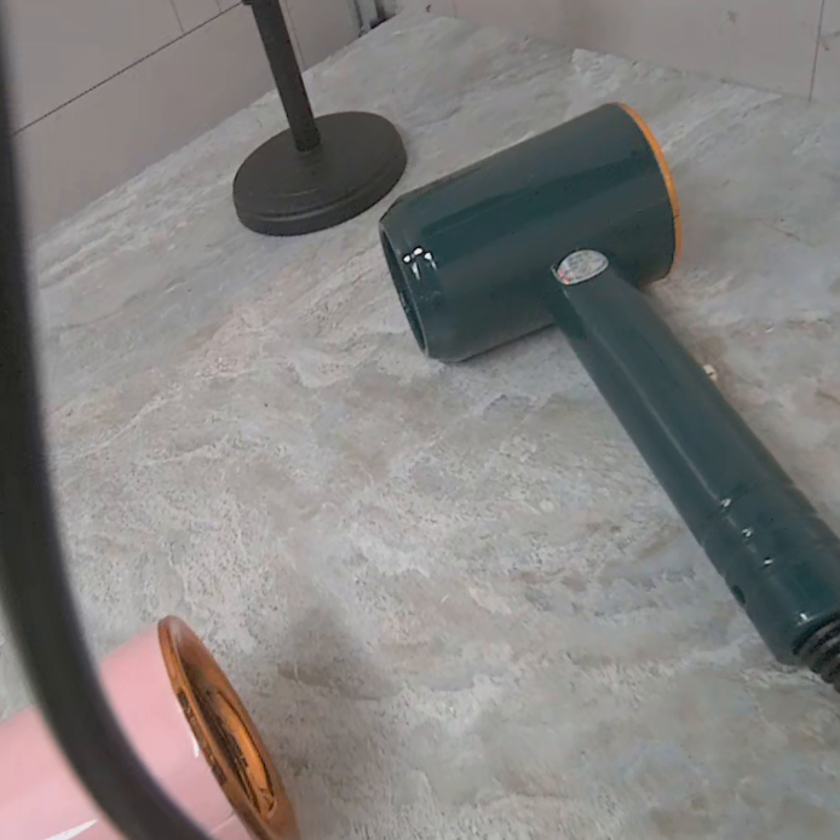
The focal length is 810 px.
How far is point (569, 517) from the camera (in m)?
0.309
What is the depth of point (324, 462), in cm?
36.8
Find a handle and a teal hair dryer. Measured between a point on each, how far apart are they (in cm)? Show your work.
Handle: at (794, 577), depth: about 23.5 cm
Teal hair dryer: at (528, 245), depth: about 33.8 cm
Offset across the image: about 12.3 cm
Depth offset = 33.8 - 23.5 = 10.3 cm
Total distance = sqrt(offset across the image^2 + depth offset^2) = sqrt(12.3^2 + 10.3^2) = 16.0 cm
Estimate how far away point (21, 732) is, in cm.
23.3
